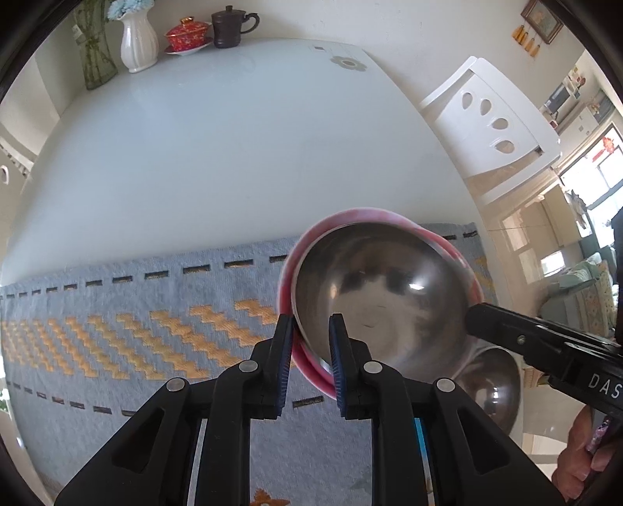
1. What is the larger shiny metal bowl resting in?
It is resting in a pink bowl.
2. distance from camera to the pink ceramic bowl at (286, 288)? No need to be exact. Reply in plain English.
13 centimetres from the camera.
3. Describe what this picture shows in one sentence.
A black gripper reaches toward nested bowls on a white table partly covered by a patterned cloth, with a vase, cups and a white chair beyond.
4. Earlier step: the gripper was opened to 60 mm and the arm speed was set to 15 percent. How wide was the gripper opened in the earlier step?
60 mm
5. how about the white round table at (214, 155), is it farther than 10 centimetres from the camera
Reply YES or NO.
YES
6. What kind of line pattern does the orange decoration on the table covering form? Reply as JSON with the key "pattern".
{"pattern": "zigzag"}
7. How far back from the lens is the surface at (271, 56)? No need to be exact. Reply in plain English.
Depth: 35 centimetres.
